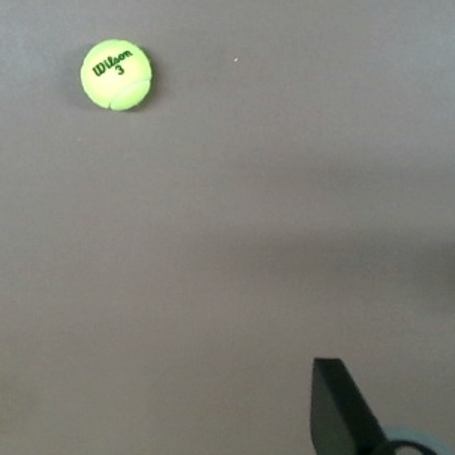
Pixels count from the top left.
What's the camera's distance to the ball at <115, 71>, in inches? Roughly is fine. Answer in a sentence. The z-distance from the camera to the ball at <115, 71> is 22 in.
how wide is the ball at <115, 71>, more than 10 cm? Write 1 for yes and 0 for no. 0
